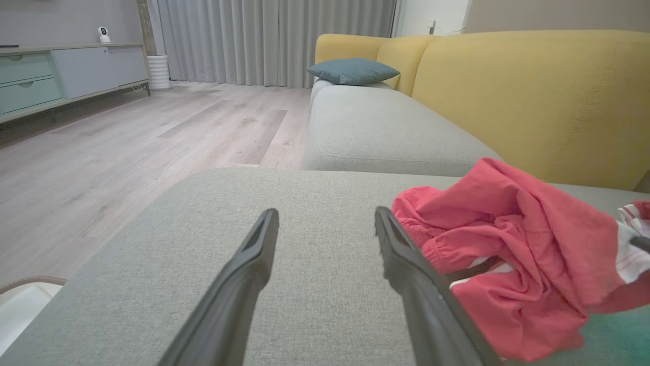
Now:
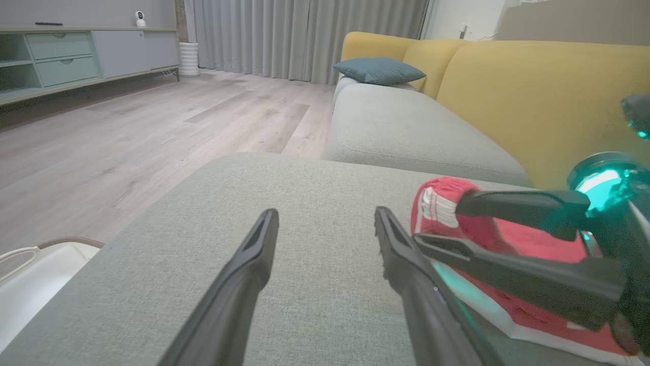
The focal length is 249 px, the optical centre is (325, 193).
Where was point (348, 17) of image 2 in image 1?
[319, 20]
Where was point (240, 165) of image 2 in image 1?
[209, 185]
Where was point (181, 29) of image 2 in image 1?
[147, 42]
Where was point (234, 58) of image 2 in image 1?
[207, 68]
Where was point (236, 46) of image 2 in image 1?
[208, 56]
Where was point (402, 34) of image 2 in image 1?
[374, 33]
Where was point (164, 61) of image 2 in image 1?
[132, 77]
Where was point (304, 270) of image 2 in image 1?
[279, 304]
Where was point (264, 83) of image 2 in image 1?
[240, 91]
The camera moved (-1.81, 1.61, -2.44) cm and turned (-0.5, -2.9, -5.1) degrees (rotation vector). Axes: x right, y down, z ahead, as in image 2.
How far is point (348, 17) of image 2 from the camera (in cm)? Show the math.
In image 1: (319, 20)
Lens distortion: small
With the camera's turn undone = (319, 20) rotated by (0.5, 2.9, 5.1) degrees = (347, 17)
Disparity in x = 347 - 348 = -1 px, too small to triangulate
Estimated depth ≈ 313.6 cm
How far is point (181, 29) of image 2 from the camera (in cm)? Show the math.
In image 1: (147, 42)
Lens distortion: too large to triangulate
Estimated depth ≈ 273.6 cm
